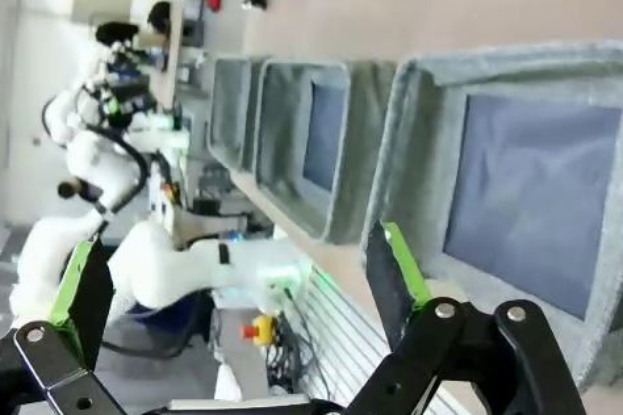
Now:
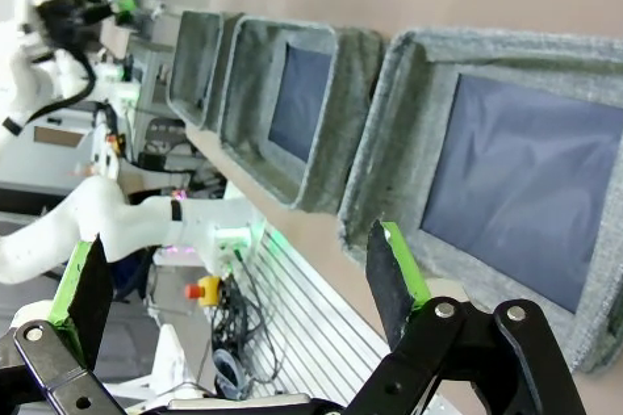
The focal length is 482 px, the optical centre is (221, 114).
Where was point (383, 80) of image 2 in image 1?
[391, 110]
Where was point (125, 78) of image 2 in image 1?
[175, 127]
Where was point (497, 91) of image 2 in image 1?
[503, 107]
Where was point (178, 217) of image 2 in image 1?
[226, 259]
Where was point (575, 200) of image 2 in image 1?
[585, 209]
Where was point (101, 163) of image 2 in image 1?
[158, 211]
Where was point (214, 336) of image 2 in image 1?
[270, 373]
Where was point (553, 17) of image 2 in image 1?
[550, 25]
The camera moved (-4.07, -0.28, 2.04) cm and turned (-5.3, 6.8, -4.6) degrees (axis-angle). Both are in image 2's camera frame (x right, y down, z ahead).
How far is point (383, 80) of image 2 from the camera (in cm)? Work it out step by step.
Match in image 1: (391, 110)
Lens distortion: too large to triangulate
Depth ~ 43.9 cm
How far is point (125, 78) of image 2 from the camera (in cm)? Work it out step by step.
Match in image 1: (175, 127)
Lens distortion: small
Corrected for the turn = (175, 127) rotated by (5.3, -6.8, 4.6) degrees = (117, 76)
Parallax in x = 117 - 125 = -8 px, too small to triangulate
Depth ~ 268.7 cm
